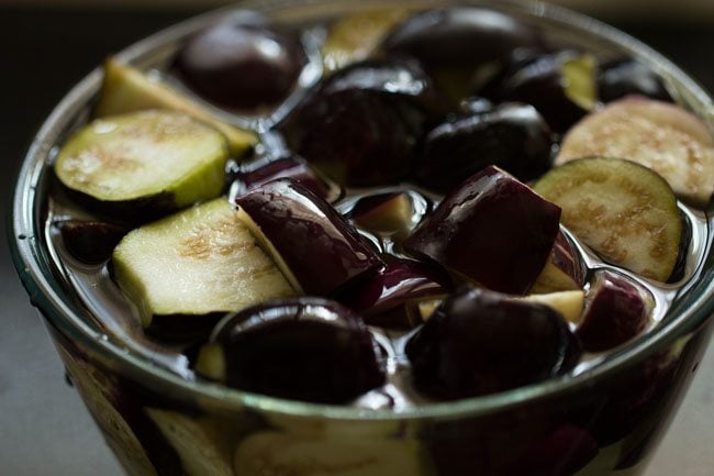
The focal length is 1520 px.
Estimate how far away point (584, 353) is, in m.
0.399
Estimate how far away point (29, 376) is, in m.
0.554
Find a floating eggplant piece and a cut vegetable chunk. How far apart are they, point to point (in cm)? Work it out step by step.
Floating eggplant piece: at (296, 351), depth ≈ 37.3 cm
Cut vegetable chunk: at (198, 265), depth ≈ 42.4 cm
Difference in the image plane ≈ 3.6 cm
Depth difference = 42.4 - 37.3 = 5.1 cm
Distance = √(difference in the image plane² + depth difference²) = √(3.6² + 5.1²) = 6.2 cm
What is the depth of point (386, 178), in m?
0.470
